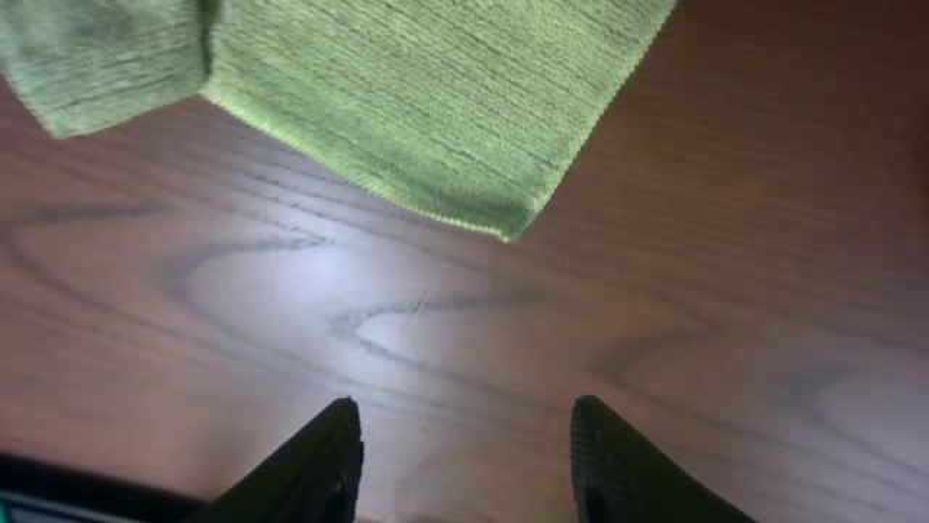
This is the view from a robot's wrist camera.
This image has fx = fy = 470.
Still short of the light green cloth seen at <440, 96> after the jaws advance 20cm straight ahead? Return JSON.

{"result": false}

Give me the in-plane correction for aiming the gripper at the light green cloth seen at <440, 96>. In centimetres, please. Return JSON. Positive means right and down.

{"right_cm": -0.9, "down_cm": -5.1}

